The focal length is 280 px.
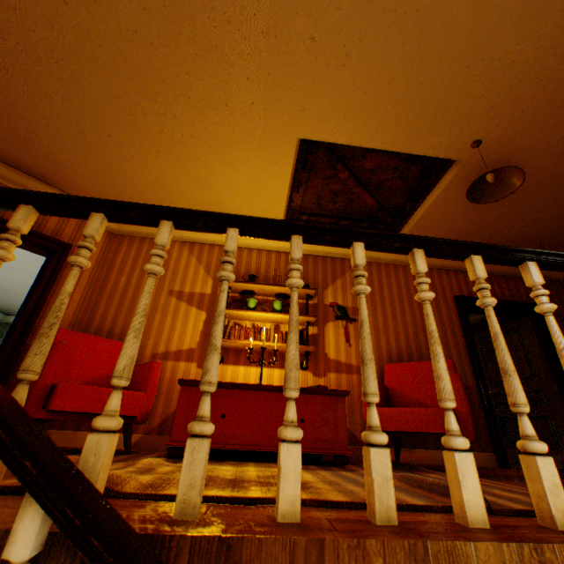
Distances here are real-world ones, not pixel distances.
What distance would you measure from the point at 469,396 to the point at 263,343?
312cm

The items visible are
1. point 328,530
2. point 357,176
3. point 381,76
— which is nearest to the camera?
point 328,530

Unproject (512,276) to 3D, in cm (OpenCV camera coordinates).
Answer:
(419, -10, 513)

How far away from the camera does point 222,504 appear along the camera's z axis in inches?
43.7

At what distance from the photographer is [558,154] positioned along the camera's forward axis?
321cm

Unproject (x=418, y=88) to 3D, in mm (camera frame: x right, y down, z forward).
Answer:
(1294, -1838, 2680)

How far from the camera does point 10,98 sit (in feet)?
9.68

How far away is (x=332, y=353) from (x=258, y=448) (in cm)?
192

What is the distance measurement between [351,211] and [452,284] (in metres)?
2.23

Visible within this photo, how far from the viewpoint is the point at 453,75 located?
8.43 feet

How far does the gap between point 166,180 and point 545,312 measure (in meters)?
4.07

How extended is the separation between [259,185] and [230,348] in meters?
2.28

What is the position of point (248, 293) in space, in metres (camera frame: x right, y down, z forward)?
(-0.51, 0.18, 4.34)

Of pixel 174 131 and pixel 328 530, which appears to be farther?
pixel 174 131

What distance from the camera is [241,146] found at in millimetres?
3320

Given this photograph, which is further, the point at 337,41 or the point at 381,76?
the point at 381,76

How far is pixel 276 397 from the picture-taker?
107 inches

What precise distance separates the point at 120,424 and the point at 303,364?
10.0 ft

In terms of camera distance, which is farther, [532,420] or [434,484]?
[532,420]

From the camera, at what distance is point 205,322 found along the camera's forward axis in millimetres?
4094

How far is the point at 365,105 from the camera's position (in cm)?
284

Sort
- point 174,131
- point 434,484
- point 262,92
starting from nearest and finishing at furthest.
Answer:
point 434,484 → point 262,92 → point 174,131

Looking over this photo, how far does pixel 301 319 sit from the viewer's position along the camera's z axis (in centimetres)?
400
